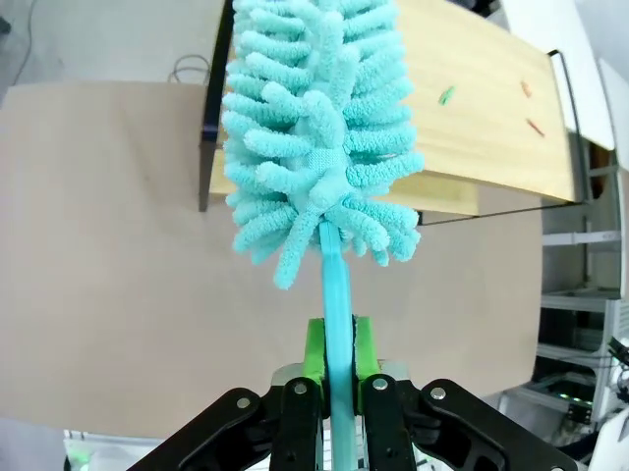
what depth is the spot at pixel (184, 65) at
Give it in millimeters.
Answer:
About 1315 millimeters.
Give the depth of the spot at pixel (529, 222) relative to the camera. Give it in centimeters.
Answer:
About 78.2 centimeters.
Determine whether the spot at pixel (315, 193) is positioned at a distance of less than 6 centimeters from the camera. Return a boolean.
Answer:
False
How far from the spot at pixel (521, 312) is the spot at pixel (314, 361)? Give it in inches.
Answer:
About 32.8 inches.
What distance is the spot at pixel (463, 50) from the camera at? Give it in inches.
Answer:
About 11.8 inches.
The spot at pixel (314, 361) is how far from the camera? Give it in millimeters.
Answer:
About 118 millimeters.
